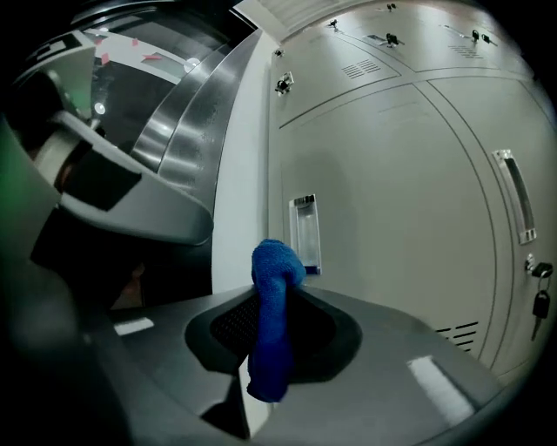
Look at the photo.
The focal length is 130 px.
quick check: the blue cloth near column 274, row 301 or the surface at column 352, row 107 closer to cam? The blue cloth near column 274, row 301 is nearer the lens.
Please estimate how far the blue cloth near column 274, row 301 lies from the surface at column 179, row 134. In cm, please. I get 22.2 cm.
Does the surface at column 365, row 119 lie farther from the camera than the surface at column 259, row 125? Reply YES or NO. NO
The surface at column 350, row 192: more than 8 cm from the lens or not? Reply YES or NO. YES
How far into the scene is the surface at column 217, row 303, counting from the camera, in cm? Roughly 6.5 cm.
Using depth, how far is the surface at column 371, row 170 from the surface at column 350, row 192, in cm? Approximately 3.7 cm.
